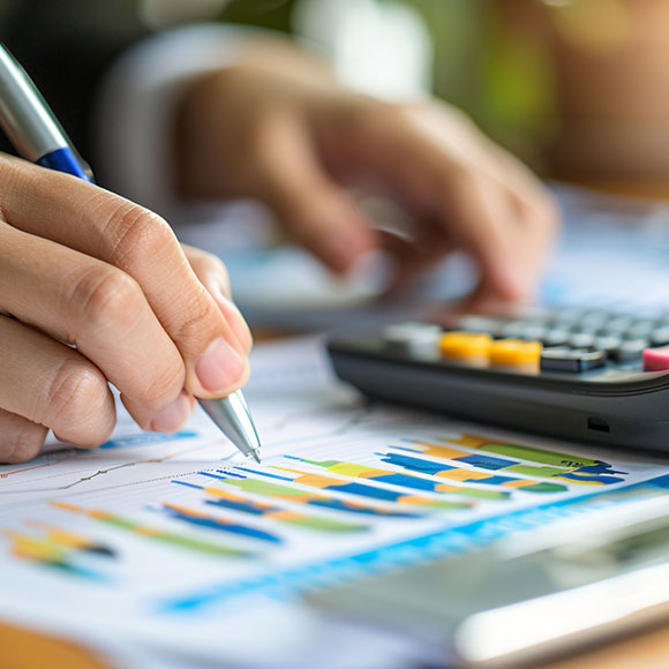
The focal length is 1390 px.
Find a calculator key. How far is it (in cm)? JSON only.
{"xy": [571, 359], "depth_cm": 38.6}
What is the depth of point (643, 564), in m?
0.305
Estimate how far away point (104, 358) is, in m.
0.362
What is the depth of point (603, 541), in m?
0.316
